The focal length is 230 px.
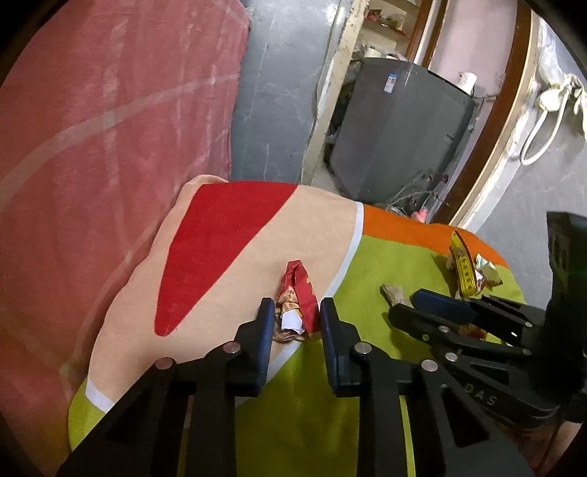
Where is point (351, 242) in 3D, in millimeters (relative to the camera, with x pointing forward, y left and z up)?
(189, -49, 4)

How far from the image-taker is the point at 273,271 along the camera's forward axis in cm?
14.6

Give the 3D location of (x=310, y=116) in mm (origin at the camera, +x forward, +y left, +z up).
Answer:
(487, -39, 323)

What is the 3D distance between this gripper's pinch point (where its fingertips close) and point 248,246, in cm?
5.3

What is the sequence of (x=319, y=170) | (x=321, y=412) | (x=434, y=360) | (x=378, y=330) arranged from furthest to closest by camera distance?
(x=319, y=170)
(x=378, y=330)
(x=321, y=412)
(x=434, y=360)

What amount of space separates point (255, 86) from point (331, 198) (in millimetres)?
379

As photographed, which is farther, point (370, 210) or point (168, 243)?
point (370, 210)

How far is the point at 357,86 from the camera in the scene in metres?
1.021

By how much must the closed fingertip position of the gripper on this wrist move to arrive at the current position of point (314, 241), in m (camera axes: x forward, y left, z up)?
(0.048, -0.016, 0.040)

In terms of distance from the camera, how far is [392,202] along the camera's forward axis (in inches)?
41.30

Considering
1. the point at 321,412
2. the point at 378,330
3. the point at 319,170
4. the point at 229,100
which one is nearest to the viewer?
the point at 321,412

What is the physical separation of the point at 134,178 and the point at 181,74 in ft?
0.333

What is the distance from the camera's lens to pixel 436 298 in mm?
153

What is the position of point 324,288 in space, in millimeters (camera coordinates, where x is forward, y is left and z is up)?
(151, -20, -28)

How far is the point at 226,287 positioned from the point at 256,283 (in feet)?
0.061

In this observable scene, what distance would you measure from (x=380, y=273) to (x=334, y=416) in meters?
0.120

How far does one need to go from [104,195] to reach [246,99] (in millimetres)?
471

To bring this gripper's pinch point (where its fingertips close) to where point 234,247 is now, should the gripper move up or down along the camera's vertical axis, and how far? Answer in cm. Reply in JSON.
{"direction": "up", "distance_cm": 3.5}

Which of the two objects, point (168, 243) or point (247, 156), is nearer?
point (168, 243)

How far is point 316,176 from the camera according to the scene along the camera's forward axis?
137.7 centimetres

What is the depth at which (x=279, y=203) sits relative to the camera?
0.207m

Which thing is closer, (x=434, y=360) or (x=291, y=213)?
(x=434, y=360)

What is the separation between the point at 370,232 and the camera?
210 millimetres

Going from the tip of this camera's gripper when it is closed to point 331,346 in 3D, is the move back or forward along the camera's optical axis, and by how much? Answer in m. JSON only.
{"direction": "back", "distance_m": 0.049}

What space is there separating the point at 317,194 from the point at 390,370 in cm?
21.5

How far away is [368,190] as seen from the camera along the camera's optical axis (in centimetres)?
106.6

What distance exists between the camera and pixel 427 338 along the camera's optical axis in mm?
115
